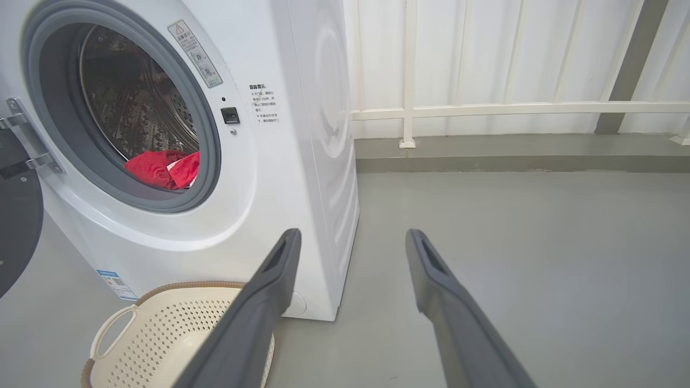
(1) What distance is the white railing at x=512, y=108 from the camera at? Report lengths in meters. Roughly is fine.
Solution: 1.00
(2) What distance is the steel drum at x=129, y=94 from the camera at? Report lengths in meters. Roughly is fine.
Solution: 0.59
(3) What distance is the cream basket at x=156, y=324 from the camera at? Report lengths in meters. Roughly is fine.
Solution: 0.53
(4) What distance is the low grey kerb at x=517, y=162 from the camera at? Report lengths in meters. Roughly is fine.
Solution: 1.01
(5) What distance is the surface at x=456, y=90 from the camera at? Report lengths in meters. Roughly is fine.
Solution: 1.03
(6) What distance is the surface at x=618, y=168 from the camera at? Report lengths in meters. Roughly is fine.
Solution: 0.94
